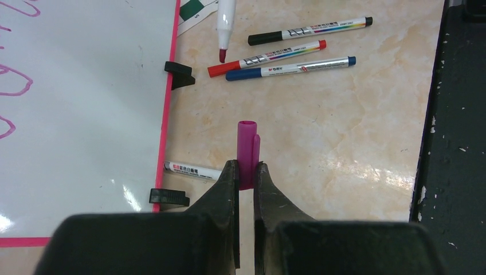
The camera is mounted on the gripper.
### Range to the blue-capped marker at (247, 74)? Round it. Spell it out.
twenty-eight centimetres

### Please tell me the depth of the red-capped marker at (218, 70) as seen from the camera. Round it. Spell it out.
thirty centimetres

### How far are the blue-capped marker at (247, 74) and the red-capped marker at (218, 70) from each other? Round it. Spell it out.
four centimetres

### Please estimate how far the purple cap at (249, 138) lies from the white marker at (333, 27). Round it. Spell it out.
twenty-one centimetres

